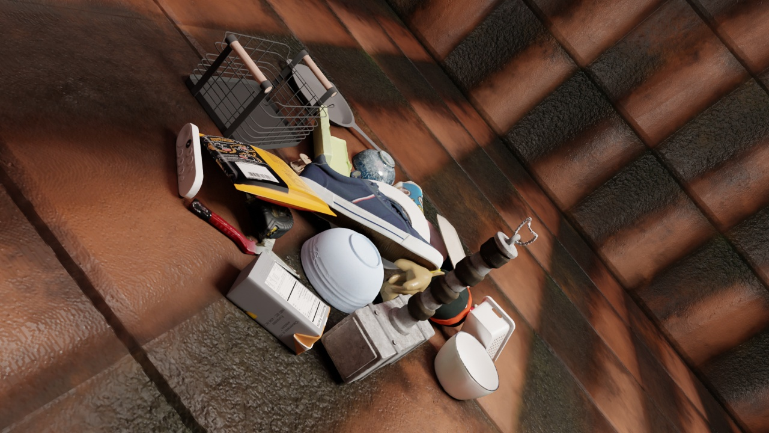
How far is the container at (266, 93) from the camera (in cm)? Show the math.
Endpoints: (216, 42), (313, 129)
Real span ≈ 23.4 cm
Span in pixels = √((313 - 216)² + (129 - 42)²) = 130 px
Focal length ≈ 550 px
Distance = focal length × real span / span in pixels = 550 × 23.4 / 130 = 99.0 cm
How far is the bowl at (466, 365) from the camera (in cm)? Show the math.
Endpoints: (448, 338), (484, 396)
Real span ≈ 11.8 cm
Span in pixels = √((484 - 448)² + (396 - 338)²) = 68 px
Distance = focal length × real span / span in pixels = 550 × 11.8 / 68 = 95.4 cm
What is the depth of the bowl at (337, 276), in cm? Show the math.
Endpoints: (325, 230), (363, 306)
Real span ≈ 13.8 cm
Span in pixels = √((363 - 325)² + (306 - 230)²) = 85 px
Distance = focal length × real span / span in pixels = 550 × 13.8 / 85 = 89.3 cm
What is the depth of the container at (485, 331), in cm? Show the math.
Endpoints: (469, 310), (506, 344)
Real span ≈ 9.3 cm
Span in pixels = √((506 - 469)² + (344 - 310)²) = 50 px
Distance = focal length × real span / span in pixels = 550 × 9.3 / 50 = 102.3 cm
